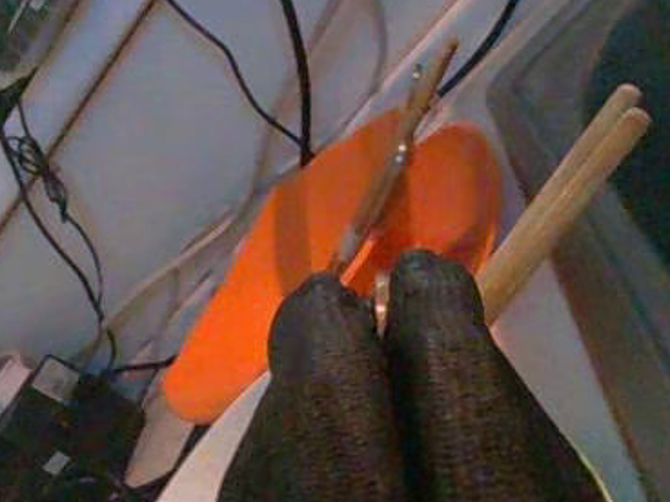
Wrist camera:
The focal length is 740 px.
Operator: Determine whether the surface at <252, 453> is positioned at a distance of less than 1 inch from the camera.
Robot: Nope.
Operator: How far apart, point to point, are the surface at <335, 446> and the surface at <252, 453>? (in inches) Digits only.
Robot: 0.3
Operator: Need depth of the surface at <4, 379> from the camera. (in inches) Digits only.
Robot: 23.4
